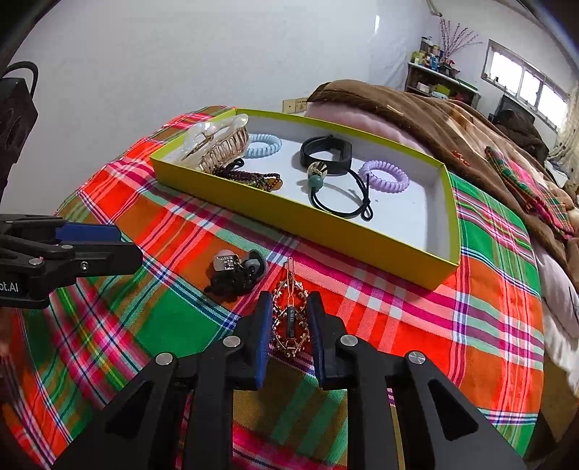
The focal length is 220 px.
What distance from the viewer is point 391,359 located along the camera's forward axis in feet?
0.23

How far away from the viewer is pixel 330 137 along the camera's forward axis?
0.764 ft

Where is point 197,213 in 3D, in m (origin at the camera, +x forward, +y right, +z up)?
(0.172, -0.075, 0.024)

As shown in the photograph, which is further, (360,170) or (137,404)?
(360,170)

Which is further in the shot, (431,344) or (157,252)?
(157,252)

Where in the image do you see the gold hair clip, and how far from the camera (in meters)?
[290,323], 0.119 meters

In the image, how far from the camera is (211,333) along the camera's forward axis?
4.49 inches

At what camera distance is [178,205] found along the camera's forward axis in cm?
17.9

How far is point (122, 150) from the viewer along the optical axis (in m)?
0.66

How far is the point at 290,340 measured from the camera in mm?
113

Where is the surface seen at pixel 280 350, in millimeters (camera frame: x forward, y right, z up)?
(110, -4, -58)

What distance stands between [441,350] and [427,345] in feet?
0.04

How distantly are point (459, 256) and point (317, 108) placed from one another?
1.573ft

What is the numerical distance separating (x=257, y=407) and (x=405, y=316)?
10.2cm

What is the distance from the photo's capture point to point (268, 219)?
0.16 metres

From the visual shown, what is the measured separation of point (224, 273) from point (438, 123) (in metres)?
0.61

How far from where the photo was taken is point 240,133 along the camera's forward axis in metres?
0.19

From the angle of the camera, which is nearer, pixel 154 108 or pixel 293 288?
pixel 293 288
